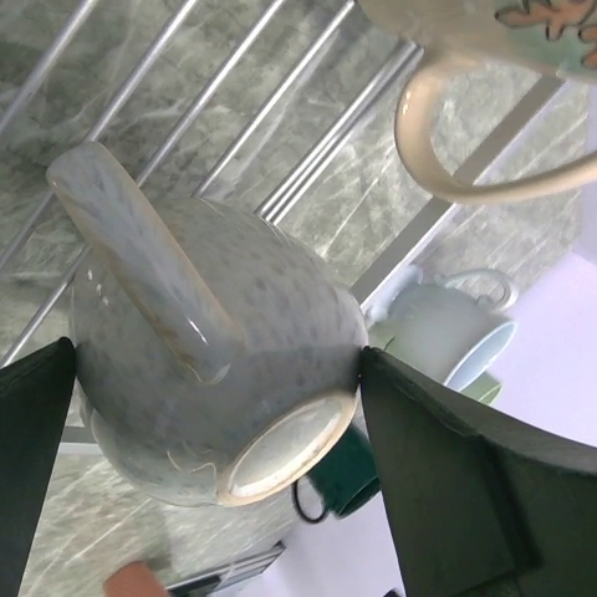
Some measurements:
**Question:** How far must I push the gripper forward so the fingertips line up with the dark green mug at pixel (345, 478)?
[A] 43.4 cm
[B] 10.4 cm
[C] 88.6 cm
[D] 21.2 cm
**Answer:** B

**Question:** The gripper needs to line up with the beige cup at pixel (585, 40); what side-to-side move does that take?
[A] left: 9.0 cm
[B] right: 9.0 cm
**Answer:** B

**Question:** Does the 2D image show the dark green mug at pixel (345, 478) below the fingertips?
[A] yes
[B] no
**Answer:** A

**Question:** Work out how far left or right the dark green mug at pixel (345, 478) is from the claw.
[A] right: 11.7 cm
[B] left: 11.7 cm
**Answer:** A

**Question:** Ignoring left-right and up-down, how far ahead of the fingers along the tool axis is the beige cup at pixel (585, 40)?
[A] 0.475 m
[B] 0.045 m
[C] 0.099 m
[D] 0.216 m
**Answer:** B

